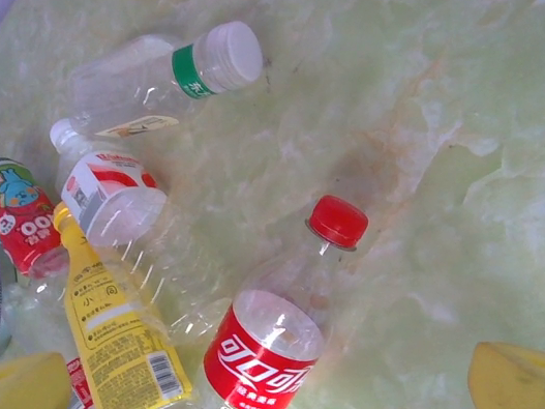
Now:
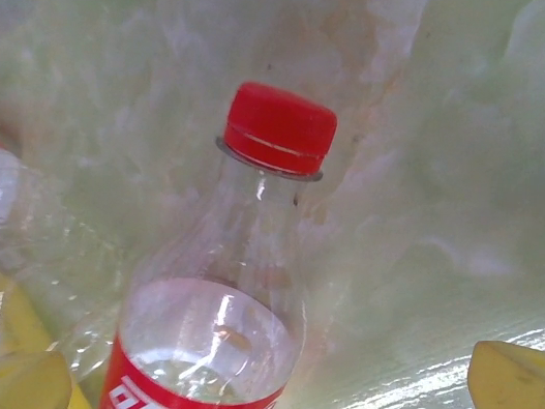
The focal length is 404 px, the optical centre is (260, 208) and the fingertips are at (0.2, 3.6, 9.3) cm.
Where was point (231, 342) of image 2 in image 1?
[282, 336]
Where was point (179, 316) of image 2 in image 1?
[259, 312]
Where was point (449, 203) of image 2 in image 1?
[425, 276]
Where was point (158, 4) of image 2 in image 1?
[279, 130]
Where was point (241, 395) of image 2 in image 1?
[294, 355]
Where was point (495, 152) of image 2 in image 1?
[452, 253]
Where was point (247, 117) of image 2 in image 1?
[323, 214]
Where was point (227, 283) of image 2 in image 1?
[290, 300]
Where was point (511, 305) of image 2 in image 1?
[452, 341]
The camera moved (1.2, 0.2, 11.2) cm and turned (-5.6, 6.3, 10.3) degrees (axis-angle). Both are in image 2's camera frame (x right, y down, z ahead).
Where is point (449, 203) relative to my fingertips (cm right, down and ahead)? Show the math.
Same point in image 1: (425, 276)
Lens distortion: small
Without the rotation = (425, 276) rotated by (5.6, -6.3, -10.3) degrees = (380, 209)
Disparity in x = 380 − 449 = -69 px
Pixels from centre = 380 − 260 = 120 px
Depth = (focal length × move right − pixels from centre × move ahead) / disparity = (404 × 1.2 − 120 × 11.2) / (-69) = (484.8 − 1344) / (-69) = -859.2 / (-69) = 12.5 cm
Right of the camera = (x − centre x) × depth / focal length = (449 − 260) × 12.5 / 404 = 5.8 cm
Down from the camera = (y − centre y) × depth / focal length = (203 − 208) × 12.5 / 404 = -0.2 cm
From the fingertips = (right, down, depth) − fingertips = (5.8, -0.2, 12.5) − (0.2, 3.6, 9.3) = (5.6, -3.8, 3.2) cm
Between the fingers? no
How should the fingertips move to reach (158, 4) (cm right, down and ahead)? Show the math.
Same point in image 1: (279, 130)
Lens distortion: small
Without the rotation = (279, 130) rotated by (5.6, -6.3, -10.3) degrees = (216, 90)
Disparity in y = 90 − 4 = 86 px
Pixels from centre = 90 − 208 = -118 px
Depth = (focal length × move down − pixels from centre × move ahead) / disparity = (404 × 0.2 − (-118) × 11.2) / 86 = (80.8 − (-1321.6)) / 86 = 1402.4 / 86 = 16.3 cm
Right of the camera = (x − centre x) × depth / focal length = (158 − 260) × 16.3 / 404 = -4.1 cm
Down from the camera = (y − centre y) × depth / focal length = (4 − 208) × 16.3 / 404 = -8.2 cm
From the fingertips = (right, down, depth) − fingertips = (-4.1, -8.2, 16.3) − (0.2, 3.6, 9.3) = (-4.3, -11.8, 7.0) cm
Between the fingers? no
